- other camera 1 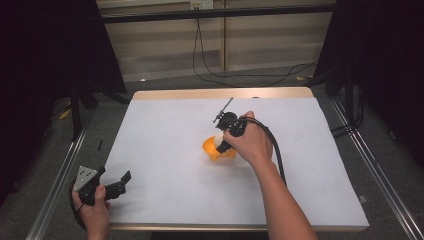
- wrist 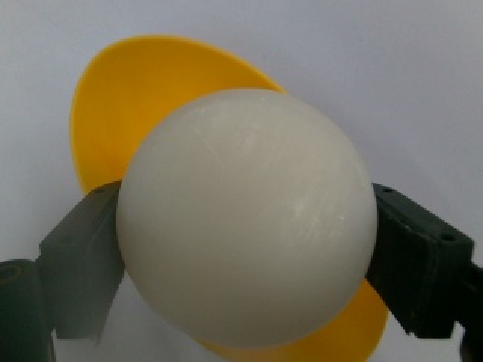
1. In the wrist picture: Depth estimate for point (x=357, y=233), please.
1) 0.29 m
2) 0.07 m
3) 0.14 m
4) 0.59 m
2
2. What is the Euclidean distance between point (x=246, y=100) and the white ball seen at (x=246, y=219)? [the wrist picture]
0.03 m
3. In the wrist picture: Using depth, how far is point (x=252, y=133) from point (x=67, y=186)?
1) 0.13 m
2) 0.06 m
1
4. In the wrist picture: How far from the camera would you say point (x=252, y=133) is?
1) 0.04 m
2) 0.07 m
2
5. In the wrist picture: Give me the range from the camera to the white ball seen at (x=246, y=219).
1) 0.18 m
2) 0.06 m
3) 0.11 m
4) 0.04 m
2
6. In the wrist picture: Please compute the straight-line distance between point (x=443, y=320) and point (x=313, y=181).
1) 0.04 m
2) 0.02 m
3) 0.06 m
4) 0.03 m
1
